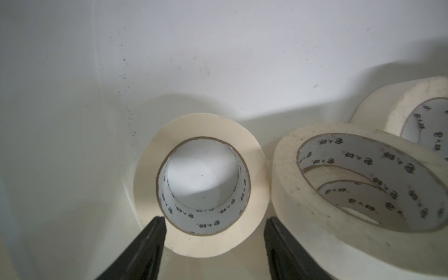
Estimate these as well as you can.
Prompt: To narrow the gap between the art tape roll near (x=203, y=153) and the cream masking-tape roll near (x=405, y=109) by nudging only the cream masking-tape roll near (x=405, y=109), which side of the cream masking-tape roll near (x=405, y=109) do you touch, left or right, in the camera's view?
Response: Right.

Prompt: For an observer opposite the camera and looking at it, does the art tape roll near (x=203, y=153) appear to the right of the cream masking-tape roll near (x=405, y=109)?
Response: Yes.

